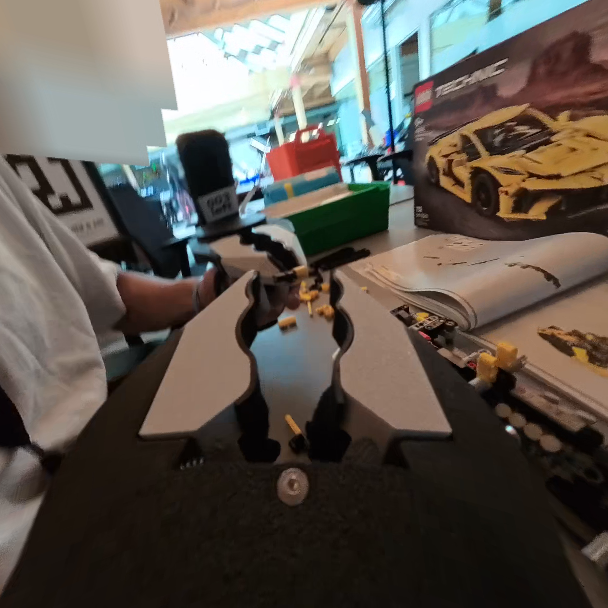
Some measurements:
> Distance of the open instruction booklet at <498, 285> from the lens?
27.7 cm
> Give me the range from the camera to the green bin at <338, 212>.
57.7 cm
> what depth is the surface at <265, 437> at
22.7 cm
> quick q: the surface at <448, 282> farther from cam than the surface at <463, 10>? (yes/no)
no
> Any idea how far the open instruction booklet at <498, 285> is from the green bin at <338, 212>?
37.0 cm
